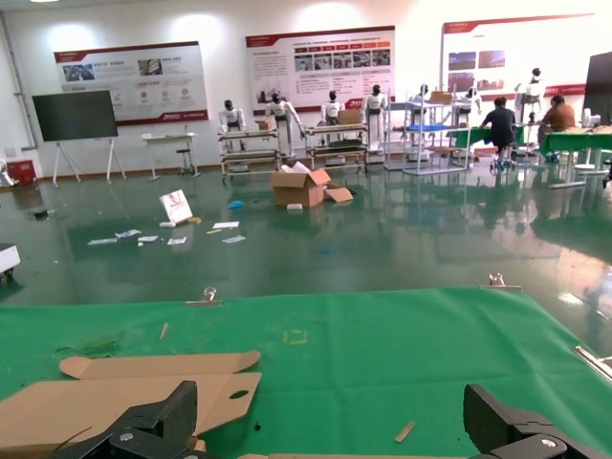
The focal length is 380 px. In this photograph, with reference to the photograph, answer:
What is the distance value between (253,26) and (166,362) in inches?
279.78

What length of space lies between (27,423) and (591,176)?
22.032 ft

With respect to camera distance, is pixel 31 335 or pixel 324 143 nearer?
pixel 31 335

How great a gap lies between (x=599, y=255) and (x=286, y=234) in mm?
2669

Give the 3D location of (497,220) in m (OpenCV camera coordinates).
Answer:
(2.008, -0.121, 3.948)

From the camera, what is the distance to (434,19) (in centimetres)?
652.3

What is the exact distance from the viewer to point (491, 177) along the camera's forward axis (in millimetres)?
5987

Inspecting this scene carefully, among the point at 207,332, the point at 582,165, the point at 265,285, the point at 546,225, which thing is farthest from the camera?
the point at 582,165

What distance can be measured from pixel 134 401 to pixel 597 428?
0.55m

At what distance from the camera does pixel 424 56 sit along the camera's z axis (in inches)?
263.71

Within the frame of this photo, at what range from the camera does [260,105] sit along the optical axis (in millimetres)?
6955

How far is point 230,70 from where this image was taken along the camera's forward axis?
670.6cm

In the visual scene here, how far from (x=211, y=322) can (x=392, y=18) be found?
7.24 meters

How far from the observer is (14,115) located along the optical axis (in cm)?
626.1

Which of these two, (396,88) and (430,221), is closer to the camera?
(430,221)

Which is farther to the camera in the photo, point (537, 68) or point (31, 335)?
point (537, 68)

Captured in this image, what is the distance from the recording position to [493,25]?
20.660 ft

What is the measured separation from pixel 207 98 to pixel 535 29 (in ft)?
19.07

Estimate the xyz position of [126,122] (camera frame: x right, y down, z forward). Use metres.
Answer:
(-3.272, -1.967, 6.714)

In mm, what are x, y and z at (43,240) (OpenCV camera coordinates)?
(-2748, 90, 3851)

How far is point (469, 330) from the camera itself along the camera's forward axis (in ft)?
2.00

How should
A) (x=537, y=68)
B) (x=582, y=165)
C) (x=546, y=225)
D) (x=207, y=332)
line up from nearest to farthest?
(x=207, y=332) < (x=546, y=225) < (x=582, y=165) < (x=537, y=68)

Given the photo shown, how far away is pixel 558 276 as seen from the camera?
268.4 cm
